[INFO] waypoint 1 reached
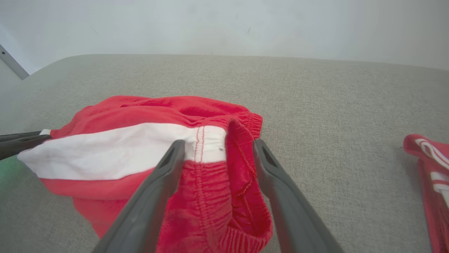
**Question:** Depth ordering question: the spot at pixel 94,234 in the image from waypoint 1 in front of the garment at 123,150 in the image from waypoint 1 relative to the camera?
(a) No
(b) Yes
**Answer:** (a)

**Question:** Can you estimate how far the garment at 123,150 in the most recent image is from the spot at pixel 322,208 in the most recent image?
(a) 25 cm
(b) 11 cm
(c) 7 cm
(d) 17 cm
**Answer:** (d)

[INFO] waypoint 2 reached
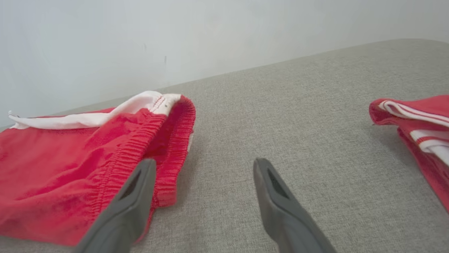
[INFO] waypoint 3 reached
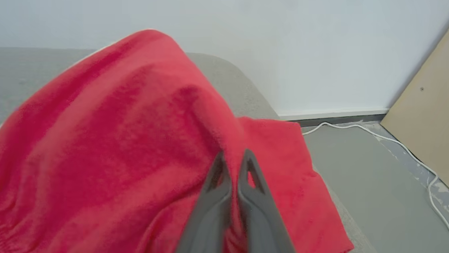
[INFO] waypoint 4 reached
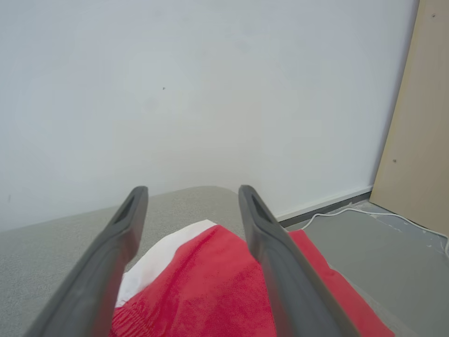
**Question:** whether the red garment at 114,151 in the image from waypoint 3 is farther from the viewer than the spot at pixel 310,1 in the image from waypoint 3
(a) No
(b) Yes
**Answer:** (a)

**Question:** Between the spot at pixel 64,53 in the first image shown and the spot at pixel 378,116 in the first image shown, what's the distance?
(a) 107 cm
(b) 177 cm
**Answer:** (a)

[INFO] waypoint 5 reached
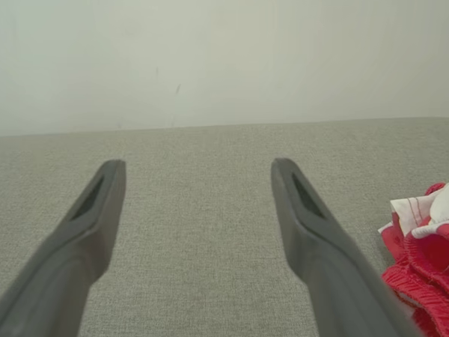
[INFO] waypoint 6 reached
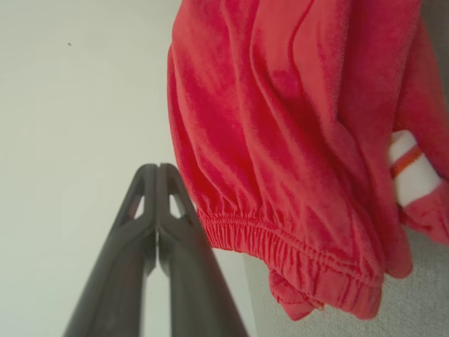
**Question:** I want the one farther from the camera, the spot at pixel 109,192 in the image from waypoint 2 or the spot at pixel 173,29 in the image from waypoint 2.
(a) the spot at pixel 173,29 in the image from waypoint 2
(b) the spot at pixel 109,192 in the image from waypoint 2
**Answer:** (a)

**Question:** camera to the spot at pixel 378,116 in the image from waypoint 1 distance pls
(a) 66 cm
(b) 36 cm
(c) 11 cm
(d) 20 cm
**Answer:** (d)

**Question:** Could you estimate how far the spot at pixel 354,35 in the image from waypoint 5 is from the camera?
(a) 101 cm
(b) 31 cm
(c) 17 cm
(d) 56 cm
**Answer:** (d)

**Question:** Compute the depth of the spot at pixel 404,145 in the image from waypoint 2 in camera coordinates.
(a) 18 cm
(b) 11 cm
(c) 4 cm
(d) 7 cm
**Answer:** (a)

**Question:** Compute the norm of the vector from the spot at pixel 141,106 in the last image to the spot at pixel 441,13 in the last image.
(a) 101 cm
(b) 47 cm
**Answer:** (b)

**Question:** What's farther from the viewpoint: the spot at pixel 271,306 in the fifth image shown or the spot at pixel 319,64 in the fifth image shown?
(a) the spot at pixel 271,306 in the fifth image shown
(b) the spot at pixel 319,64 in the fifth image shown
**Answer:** (b)

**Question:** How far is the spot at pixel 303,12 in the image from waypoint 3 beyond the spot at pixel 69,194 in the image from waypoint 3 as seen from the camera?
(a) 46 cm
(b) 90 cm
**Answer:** (a)

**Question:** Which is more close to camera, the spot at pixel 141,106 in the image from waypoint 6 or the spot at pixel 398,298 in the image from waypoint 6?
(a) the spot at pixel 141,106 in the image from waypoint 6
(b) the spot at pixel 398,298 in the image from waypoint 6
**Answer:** (b)

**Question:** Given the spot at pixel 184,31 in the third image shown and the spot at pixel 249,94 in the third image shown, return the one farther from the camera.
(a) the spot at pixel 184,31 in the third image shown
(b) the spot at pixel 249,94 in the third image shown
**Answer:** (a)

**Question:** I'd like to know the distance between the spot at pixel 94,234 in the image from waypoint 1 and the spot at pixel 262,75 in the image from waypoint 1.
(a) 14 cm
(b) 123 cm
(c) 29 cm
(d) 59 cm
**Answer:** (c)

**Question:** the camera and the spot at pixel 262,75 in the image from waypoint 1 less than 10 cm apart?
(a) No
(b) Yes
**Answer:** (a)

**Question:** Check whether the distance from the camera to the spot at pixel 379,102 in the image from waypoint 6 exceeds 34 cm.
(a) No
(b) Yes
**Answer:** (a)

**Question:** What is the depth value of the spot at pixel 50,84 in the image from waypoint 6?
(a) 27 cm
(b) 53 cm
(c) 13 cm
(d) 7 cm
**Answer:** (b)

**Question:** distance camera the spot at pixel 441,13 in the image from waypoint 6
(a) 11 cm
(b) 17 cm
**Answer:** (b)

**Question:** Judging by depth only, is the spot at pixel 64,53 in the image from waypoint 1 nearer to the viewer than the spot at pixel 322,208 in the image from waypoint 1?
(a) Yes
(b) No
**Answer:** (b)

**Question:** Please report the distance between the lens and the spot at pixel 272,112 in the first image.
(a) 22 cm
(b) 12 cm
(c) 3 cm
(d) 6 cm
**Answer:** (a)

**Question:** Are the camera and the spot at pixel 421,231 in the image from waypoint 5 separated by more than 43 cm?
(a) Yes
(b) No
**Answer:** (b)

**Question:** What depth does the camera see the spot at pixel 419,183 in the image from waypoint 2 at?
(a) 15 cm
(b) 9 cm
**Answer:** (a)

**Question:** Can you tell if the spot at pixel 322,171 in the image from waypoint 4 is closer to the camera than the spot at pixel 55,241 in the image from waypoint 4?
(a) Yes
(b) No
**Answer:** (b)

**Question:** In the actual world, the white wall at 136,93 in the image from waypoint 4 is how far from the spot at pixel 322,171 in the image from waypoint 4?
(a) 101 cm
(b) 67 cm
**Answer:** (b)

